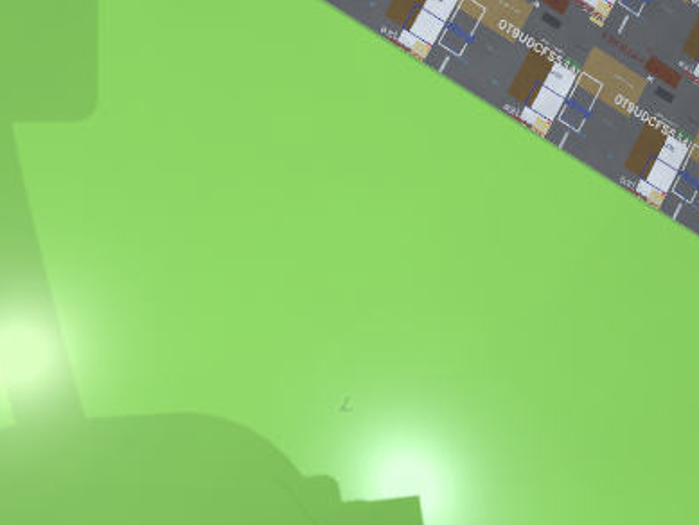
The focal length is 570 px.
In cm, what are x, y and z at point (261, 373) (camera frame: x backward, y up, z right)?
(-14.6, -2.9, -2.3)

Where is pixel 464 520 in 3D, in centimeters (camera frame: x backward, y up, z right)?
(-15.4, -7.0, 3.1)

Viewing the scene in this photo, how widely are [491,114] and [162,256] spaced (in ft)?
0.323

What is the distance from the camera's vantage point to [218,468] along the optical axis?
0.143m

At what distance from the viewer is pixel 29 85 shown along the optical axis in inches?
5.51

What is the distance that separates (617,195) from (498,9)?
1110 mm

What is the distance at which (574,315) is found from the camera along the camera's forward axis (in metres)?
0.164

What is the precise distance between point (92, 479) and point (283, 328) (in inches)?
2.36

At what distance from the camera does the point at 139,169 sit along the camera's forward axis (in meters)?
0.144

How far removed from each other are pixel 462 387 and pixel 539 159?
0.068 meters

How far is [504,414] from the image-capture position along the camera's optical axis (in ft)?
0.518

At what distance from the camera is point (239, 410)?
145 mm

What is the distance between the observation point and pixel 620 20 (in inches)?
47.01

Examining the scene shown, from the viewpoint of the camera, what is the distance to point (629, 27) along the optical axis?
119.7 centimetres

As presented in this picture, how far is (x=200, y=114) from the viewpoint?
0.148 metres

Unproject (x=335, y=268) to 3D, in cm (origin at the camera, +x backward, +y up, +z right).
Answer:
(-15.2, -0.2, -0.4)
